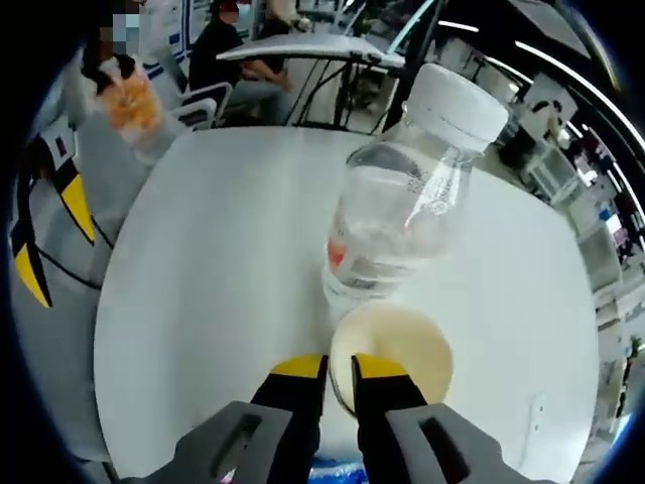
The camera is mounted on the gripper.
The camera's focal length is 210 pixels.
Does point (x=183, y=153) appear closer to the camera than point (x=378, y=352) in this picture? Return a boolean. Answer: false
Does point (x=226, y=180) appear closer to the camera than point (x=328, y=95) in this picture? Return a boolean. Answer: true
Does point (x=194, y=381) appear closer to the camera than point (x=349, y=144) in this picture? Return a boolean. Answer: true
